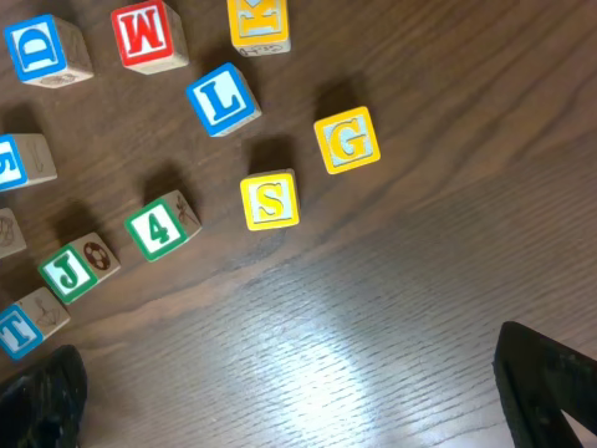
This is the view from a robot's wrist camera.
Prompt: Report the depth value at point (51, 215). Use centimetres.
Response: ~26.5 cm

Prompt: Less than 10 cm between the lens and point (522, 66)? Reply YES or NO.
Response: NO

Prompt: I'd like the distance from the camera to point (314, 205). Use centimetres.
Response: ~25.8 cm

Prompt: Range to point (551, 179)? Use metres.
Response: ~0.250 m

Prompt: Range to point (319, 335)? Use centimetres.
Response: ~27.7 cm

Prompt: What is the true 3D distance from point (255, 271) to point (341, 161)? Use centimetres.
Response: ~9.7 cm

